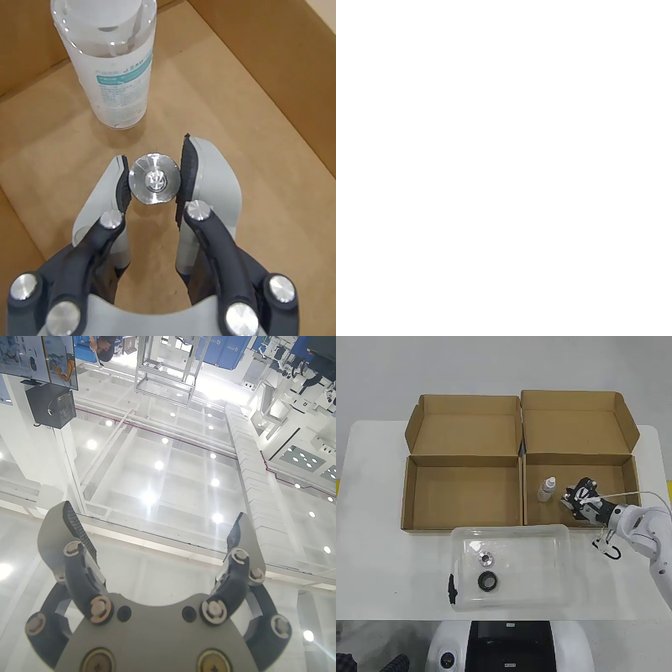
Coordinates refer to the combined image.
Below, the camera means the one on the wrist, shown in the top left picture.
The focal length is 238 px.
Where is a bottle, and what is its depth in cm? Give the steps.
Position in the image: (107, 38)
Endpoints: (52, 16), (156, 16)
Apparent size = 156 - 52 = 104 px
True size ≈ 3.9 cm
Distance = focal length · true size / apparent size = 238 · 3.9 / 104 = 8.9 cm
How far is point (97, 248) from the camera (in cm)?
7.7
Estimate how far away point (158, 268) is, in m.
0.16
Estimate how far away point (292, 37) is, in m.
0.15
